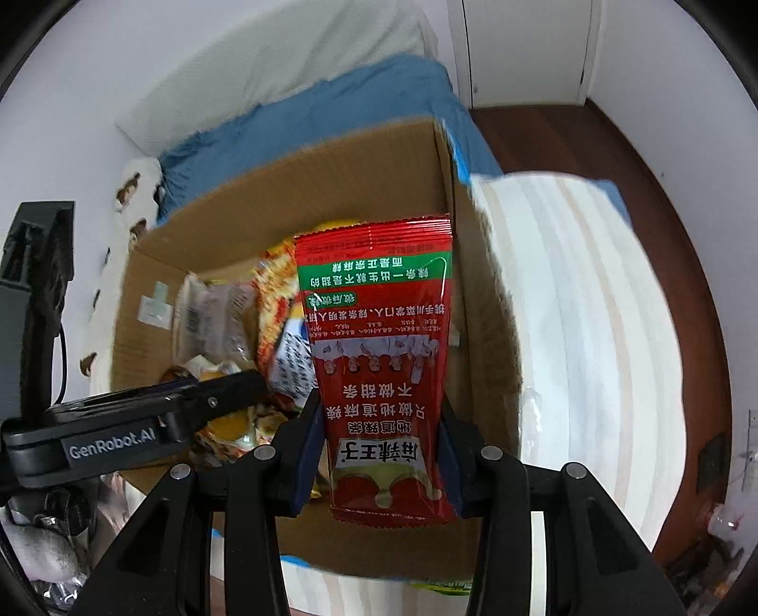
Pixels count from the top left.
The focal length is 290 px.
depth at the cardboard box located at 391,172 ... 187 mm
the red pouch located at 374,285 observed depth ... 89 mm
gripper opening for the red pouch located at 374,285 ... 44 mm
